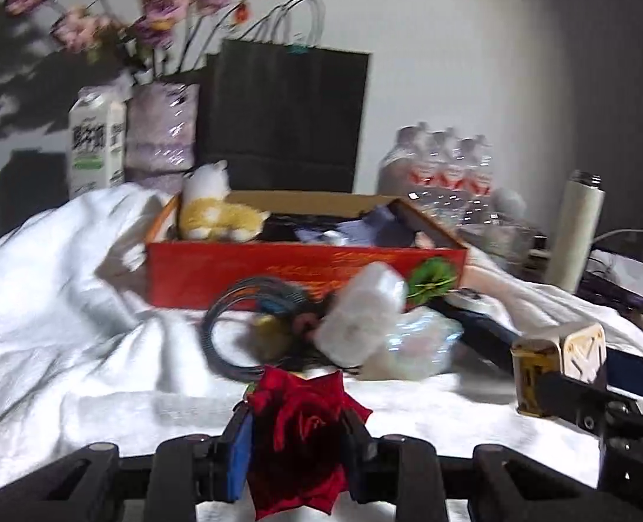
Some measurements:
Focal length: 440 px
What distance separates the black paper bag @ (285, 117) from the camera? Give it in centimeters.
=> 70.2
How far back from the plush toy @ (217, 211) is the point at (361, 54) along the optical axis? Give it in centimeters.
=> 13.7
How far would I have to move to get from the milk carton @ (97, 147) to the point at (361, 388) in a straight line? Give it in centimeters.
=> 55.6
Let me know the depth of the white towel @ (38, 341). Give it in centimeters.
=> 32.2
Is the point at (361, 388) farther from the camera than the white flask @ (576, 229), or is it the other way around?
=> white flask @ (576, 229)
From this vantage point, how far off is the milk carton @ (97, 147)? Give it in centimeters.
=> 60.9
